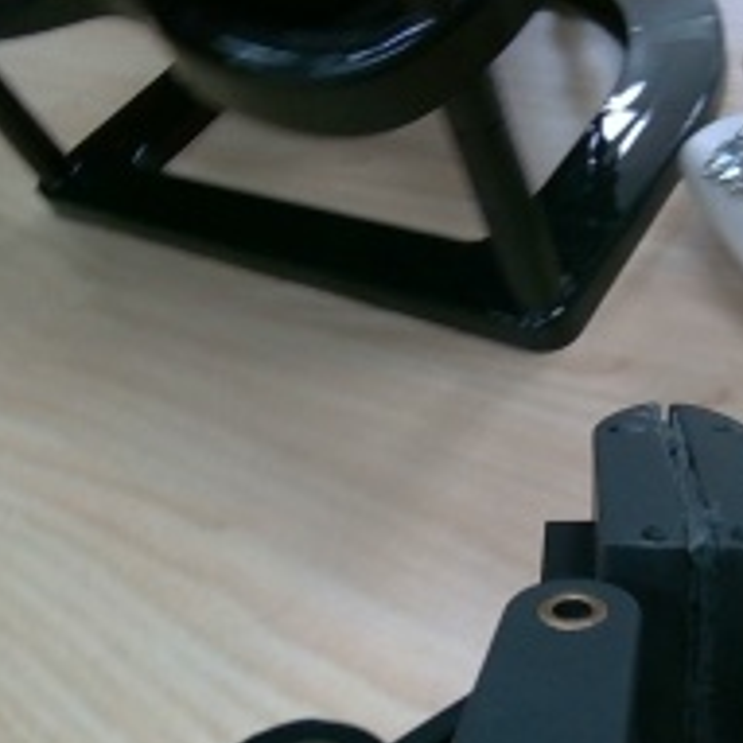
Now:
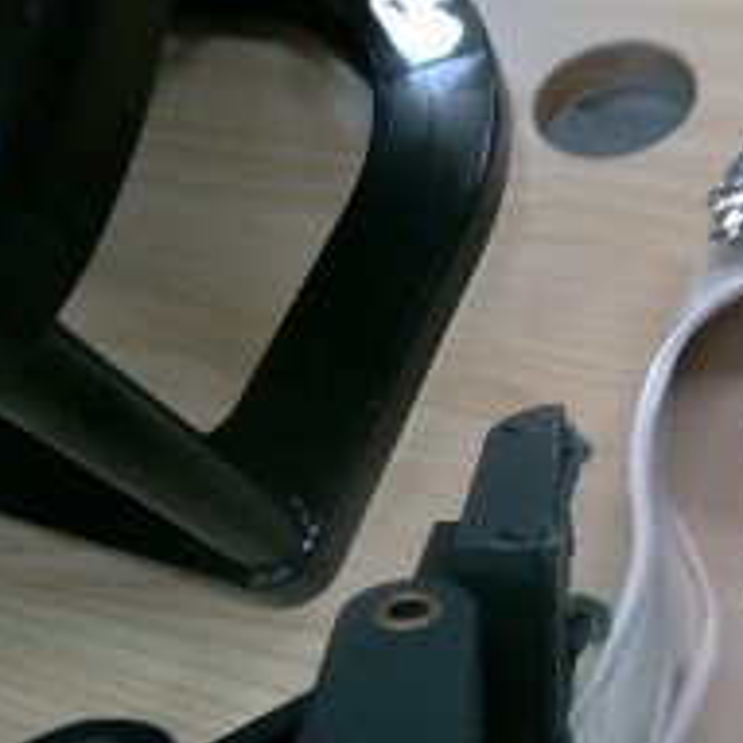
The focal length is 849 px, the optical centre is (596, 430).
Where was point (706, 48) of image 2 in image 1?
out of view
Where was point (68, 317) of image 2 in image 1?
[381, 173]
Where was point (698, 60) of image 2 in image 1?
out of view
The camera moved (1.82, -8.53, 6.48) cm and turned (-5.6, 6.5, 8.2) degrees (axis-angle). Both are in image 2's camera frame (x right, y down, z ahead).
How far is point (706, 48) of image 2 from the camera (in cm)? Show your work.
Same point in image 1: out of view, so can't triangulate
Depth ≈ 25.6 cm
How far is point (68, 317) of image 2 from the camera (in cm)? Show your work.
Same point in image 1: (381, 173)
Lens distortion: small
With the camera's turn undone = (381, 173) rotated by (5.6, -6.5, -8.2) degrees = (222, 111)
Parallax in y = 111 - 317 = -206 px
Pixels from centre = 111 - 430 = -319 px
Depth = (focal length × move down - pixels from centre × move ahead) / parallax = (849 × (-8.53) - (-319) × 6.48) / (-206) = (-7241.97 - (-2067.12)) / (-206) = -5174.85 / (-206) = 25.1 cm
